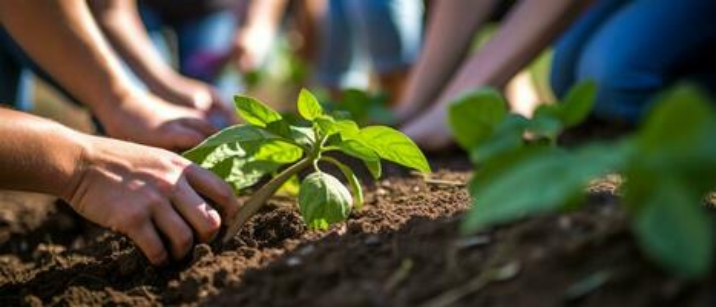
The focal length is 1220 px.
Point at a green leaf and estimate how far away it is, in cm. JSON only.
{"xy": [538, 183], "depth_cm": 63.0}
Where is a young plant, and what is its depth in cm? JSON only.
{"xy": [301, 154], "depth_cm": 88.5}
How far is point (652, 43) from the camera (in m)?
1.27
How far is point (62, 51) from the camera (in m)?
1.01
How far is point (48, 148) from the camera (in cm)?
82.4
